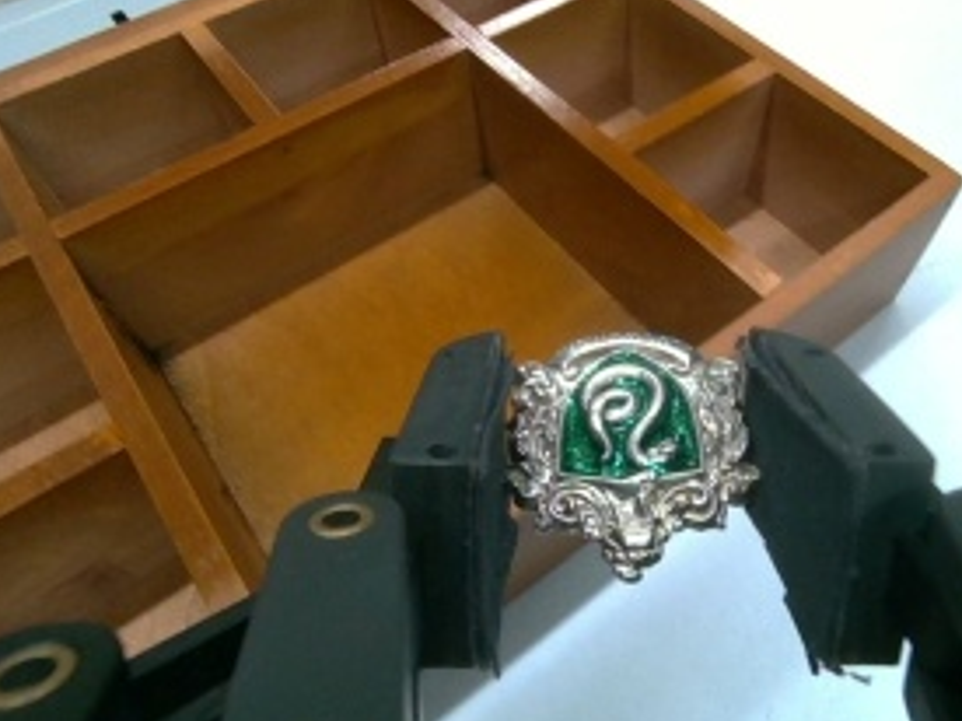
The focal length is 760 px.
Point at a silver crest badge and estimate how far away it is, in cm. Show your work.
Position in the image: (627, 428)
Edges: (522, 458), (739, 458)
Apparent size = 739 - 522 = 217 px
Actual size ≈ 2.5 cm
Distance = focal length * actual size / apparent size = 760 * 2.5 / 217 = 8.8 cm
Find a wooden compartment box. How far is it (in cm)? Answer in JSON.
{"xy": [439, 141], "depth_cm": 23.8}
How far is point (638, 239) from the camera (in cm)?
20.2
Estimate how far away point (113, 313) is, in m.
0.202
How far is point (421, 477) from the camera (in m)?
0.070
